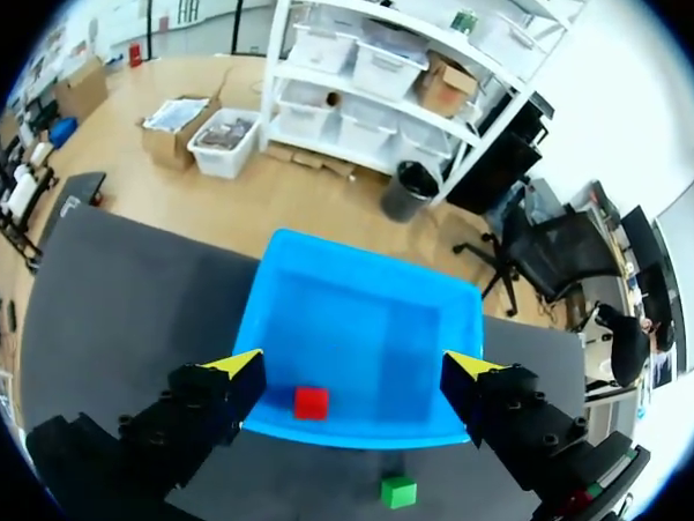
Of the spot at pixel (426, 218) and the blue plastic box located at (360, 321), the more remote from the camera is the spot at pixel (426, 218).
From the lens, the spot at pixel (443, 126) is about 38.2 inches away.
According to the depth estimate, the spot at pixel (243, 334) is 6.5 inches from the camera.
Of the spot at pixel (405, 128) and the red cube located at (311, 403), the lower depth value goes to the red cube located at (311, 403).
